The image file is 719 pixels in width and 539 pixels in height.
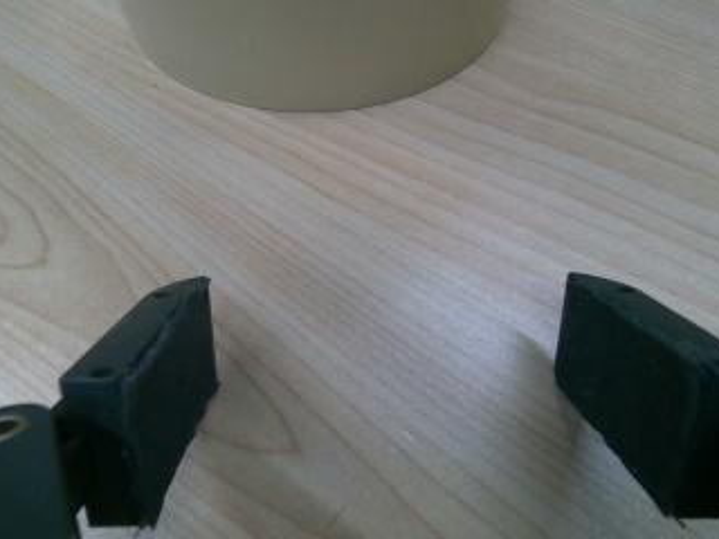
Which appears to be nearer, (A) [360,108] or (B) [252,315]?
(B) [252,315]

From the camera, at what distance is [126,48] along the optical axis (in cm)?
15.3

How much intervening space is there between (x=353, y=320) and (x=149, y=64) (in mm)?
107

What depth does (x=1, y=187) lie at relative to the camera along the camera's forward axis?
12.4cm

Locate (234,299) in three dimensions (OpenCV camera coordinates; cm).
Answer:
(-2.9, 0.7, 11.1)

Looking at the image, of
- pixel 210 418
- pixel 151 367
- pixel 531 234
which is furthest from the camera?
pixel 531 234

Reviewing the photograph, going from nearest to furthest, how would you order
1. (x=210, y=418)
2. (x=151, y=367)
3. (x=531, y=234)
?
1. (x=151, y=367)
2. (x=210, y=418)
3. (x=531, y=234)

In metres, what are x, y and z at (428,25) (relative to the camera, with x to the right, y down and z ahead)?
(0.018, -0.063, 0.127)

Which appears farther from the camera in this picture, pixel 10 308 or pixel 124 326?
pixel 10 308

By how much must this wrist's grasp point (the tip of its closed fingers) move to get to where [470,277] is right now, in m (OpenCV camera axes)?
(0.021, -0.007, 0.003)

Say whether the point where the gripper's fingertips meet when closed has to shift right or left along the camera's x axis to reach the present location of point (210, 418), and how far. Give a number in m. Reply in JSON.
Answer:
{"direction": "left", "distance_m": 0.036}

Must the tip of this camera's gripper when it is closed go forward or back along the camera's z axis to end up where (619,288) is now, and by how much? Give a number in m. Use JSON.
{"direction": "back", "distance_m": 0.029}

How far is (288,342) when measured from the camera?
10.6 cm

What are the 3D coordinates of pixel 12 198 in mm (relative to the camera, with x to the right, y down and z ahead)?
(-90, -18, 123)

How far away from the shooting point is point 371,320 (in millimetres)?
109

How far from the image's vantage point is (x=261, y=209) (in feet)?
0.40

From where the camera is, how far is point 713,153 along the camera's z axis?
137mm

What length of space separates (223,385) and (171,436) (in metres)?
0.03

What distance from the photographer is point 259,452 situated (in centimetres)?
9.4

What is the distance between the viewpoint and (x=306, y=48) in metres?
0.12

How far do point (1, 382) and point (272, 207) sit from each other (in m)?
0.07

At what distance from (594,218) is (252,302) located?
8.7cm

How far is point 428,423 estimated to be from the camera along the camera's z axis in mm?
98

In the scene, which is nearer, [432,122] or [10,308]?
[10,308]

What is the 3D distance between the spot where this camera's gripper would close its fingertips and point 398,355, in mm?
13

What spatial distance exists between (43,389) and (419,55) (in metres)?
0.12

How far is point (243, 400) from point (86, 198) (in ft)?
0.23
